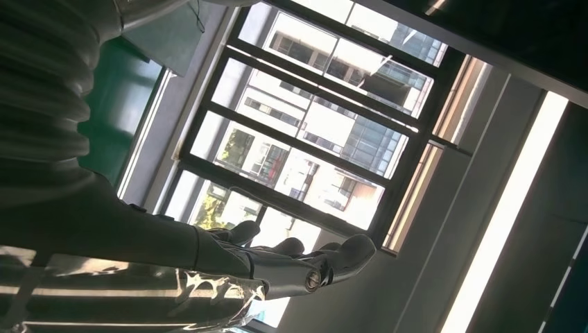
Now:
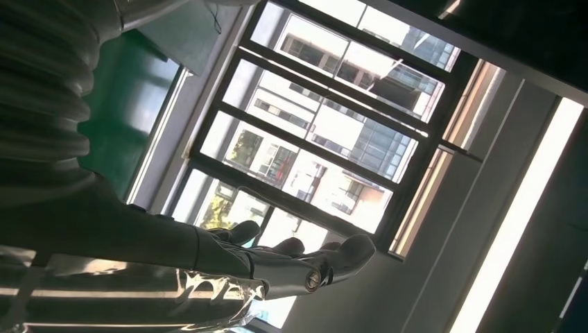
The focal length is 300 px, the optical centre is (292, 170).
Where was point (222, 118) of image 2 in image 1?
[211, 118]
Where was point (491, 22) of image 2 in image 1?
[478, 17]
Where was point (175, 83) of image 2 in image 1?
[159, 84]
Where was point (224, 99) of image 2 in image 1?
[213, 99]
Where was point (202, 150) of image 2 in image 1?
[192, 151]
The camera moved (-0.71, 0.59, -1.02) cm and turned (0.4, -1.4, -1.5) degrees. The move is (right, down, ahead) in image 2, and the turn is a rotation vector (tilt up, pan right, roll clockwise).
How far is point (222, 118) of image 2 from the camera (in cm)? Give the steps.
Same point in image 1: (211, 118)
Lens distortion: small
Without the rotation = (211, 118) rotated by (-0.4, 1.4, 1.5) degrees = (220, 118)
Shift in x = 220 - 222 = -2 px, too small to triangulate
Depth by eye ~ 282.7 cm
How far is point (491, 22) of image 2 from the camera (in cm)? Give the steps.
Same point in image 1: (478, 17)
Lens distortion: small
Without the rotation = (478, 17) rotated by (-0.4, 1.4, 1.5) degrees = (492, 22)
Shift in x = 492 - 491 = 1 px, too small to triangulate
Depth by eye ~ 43.0 cm
